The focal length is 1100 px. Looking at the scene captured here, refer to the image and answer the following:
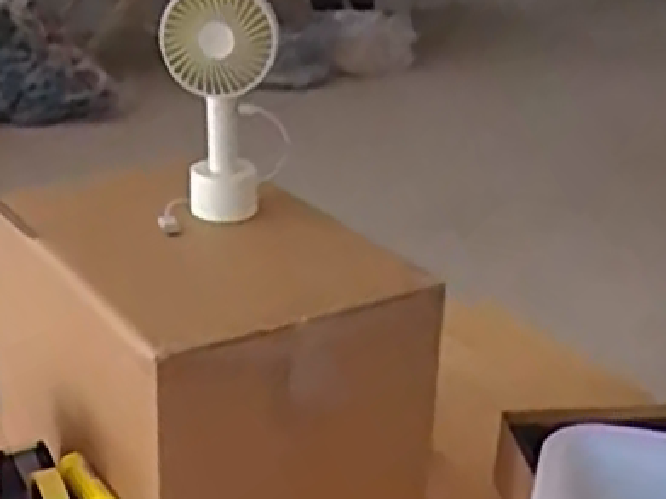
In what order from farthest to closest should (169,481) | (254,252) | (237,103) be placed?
(254,252), (237,103), (169,481)

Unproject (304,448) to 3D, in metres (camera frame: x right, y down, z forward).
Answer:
(-0.023, 0.161, 0.889)

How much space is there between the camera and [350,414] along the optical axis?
2.944 feet

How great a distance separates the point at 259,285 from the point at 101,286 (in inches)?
6.68

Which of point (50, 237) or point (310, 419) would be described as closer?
point (310, 419)

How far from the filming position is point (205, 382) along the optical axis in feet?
2.631

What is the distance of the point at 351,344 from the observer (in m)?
0.866

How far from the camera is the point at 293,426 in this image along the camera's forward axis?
874mm

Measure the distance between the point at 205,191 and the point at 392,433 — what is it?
0.287 metres

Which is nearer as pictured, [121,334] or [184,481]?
[184,481]

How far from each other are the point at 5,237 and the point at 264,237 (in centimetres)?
25.5

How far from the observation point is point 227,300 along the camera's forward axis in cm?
114.5

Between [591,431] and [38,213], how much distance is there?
0.527 meters

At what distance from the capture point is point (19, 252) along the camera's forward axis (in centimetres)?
103.2

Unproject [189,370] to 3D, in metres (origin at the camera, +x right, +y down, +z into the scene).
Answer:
(-0.103, 0.087, 0.789)

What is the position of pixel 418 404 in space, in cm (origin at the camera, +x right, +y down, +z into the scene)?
(7.2, 13.1, 94.0)

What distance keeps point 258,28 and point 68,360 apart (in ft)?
1.350

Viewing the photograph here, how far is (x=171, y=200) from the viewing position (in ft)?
3.365

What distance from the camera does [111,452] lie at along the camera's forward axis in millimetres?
850

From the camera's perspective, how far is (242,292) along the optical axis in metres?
1.146

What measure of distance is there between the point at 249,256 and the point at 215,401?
31.1 centimetres

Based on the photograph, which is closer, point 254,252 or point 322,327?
point 322,327

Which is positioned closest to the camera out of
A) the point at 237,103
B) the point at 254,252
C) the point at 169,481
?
the point at 169,481
